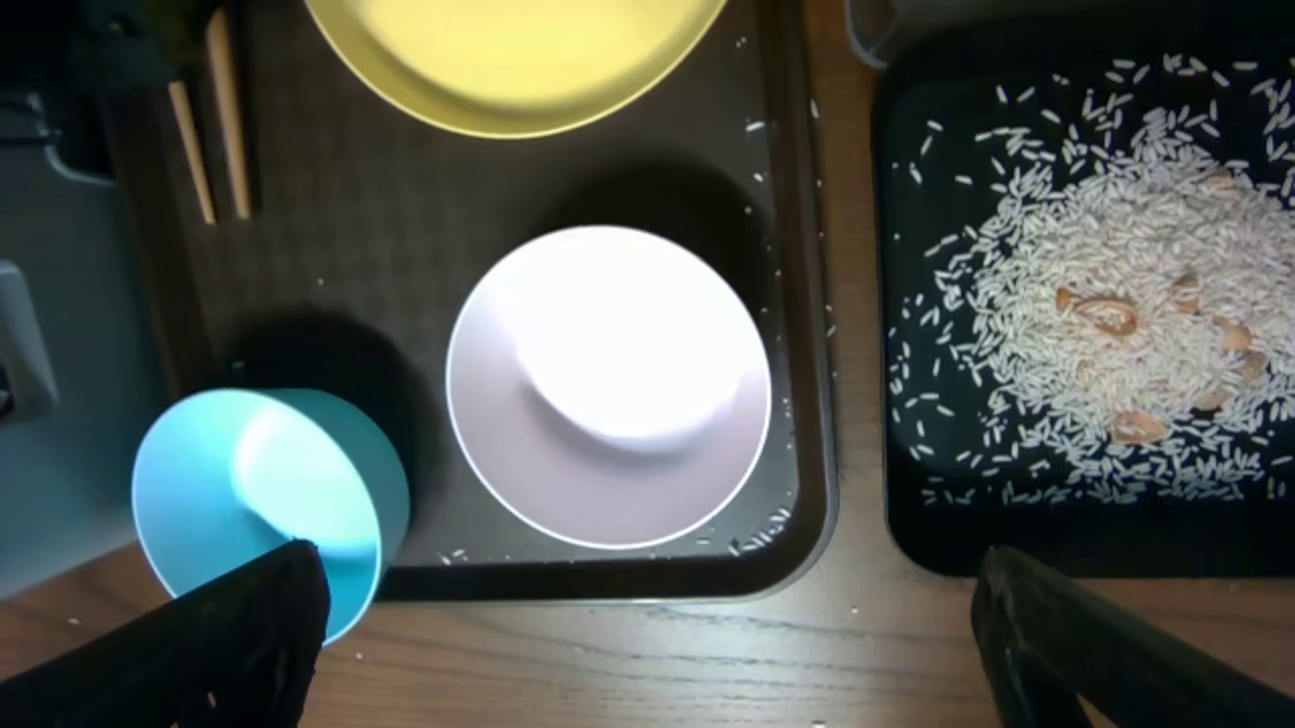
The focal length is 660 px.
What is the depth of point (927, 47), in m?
0.236
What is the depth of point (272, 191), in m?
0.294
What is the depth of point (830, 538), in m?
0.271
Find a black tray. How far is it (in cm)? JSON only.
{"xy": [308, 296], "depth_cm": 30.1}
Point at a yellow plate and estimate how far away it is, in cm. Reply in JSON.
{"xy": [506, 69], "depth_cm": 26.3}
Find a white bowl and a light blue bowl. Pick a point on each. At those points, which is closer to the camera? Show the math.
White bowl: at (610, 365), depth ≈ 27.8 cm
Light blue bowl: at (205, 534), depth ≈ 30.8 cm
Depths: 27.8 < 30.8
Closer: white bowl
